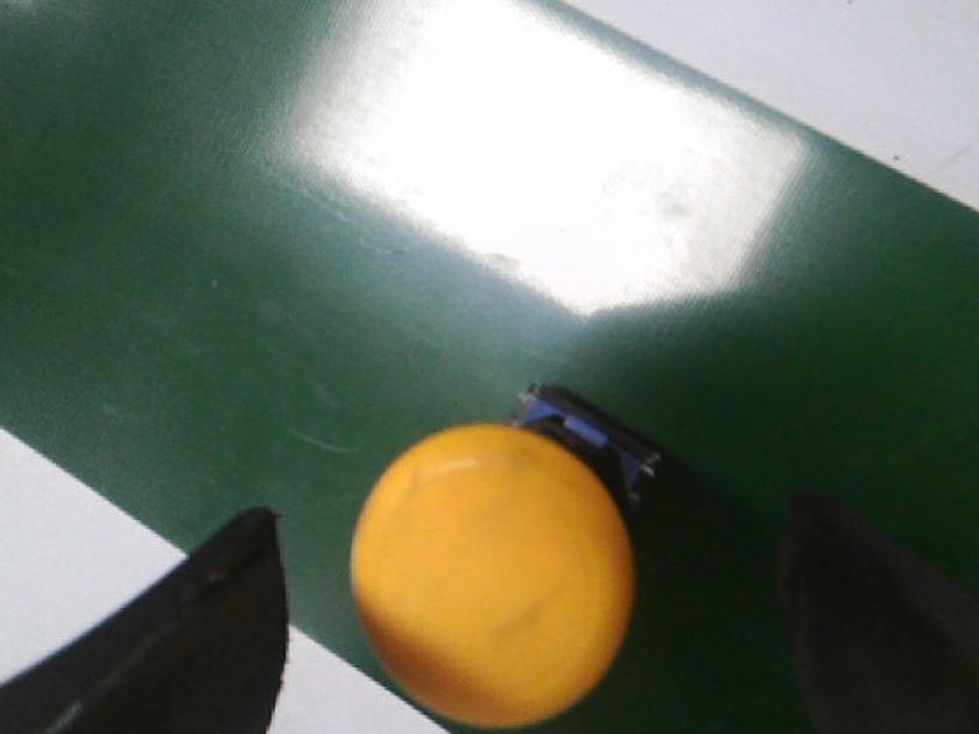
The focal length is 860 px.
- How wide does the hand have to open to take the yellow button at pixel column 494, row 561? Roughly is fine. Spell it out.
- four centimetres
